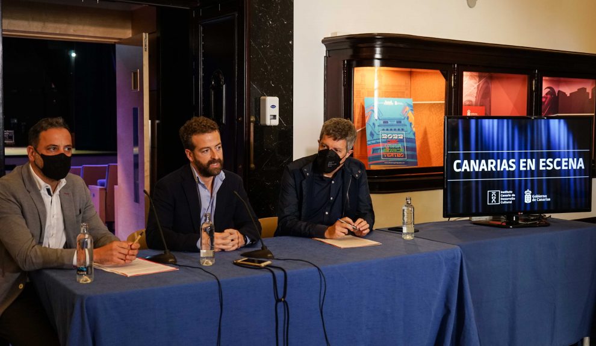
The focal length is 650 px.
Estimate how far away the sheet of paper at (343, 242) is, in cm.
353.7
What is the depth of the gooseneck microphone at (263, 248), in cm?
311.7
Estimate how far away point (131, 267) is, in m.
2.832
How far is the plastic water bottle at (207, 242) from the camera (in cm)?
300.2
